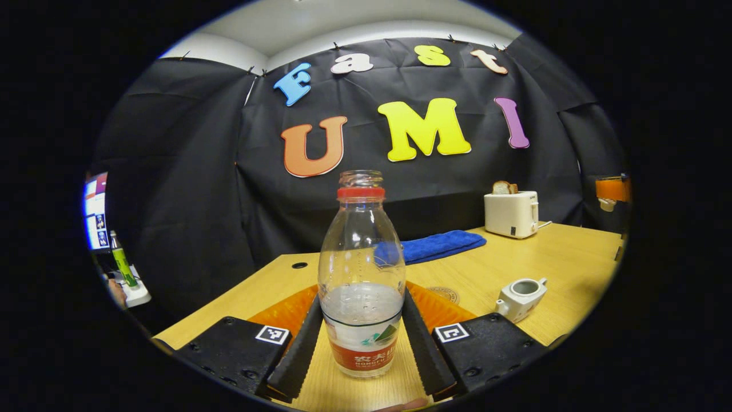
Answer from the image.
More than 40 centimetres between the camera and the spot at (289, 191)?
A) Yes
B) No
A
Work out how far the spot at (289, 191) is from the spot at (293, 300).
A) 34.6 centimetres
B) 19.5 centimetres
C) 61.4 centimetres
D) 11.0 centimetres
C
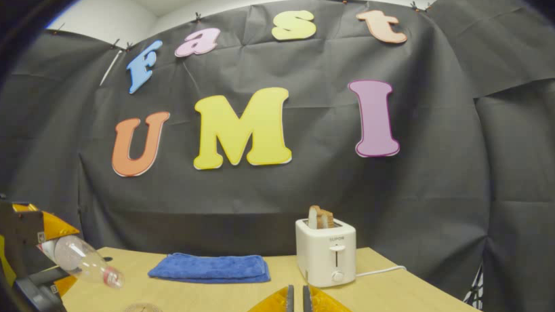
More than 100 centimetres between the camera and the spot at (336, 239)?
A) No
B) Yes
A
Work out how far the spot at (461, 252) is from the spot at (436, 164).
A) 34.9 centimetres
B) 17.7 centimetres
A
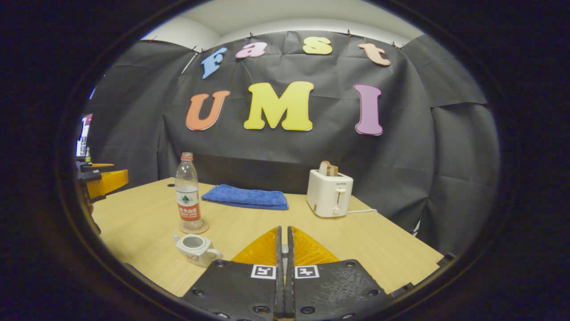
More than 60 centimetres between the camera and the spot at (360, 216)?
A) No
B) Yes
A
Work out how far the spot at (352, 227) is from the spot at (381, 170).
A) 26.3 centimetres
B) 56.1 centimetres
C) 38.4 centimetres
C
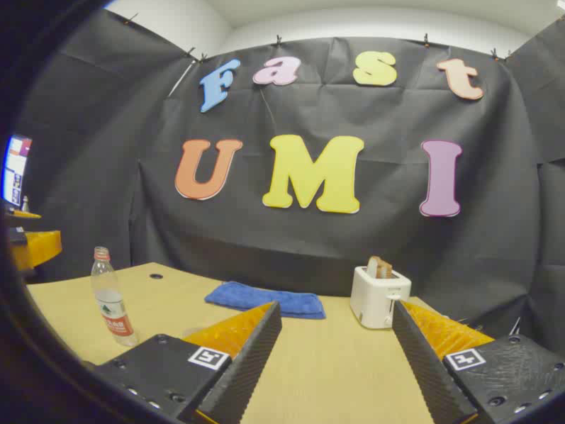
More than 30 centimetres between the camera and the spot at (327, 125)?
A) Yes
B) No
A
Work out how far the spot at (492, 159) is from the spot at (511, 118).
A) 54.8 centimetres
B) 11.7 centimetres
C) 25.3 centimetres
D) 5.4 centimetres
C
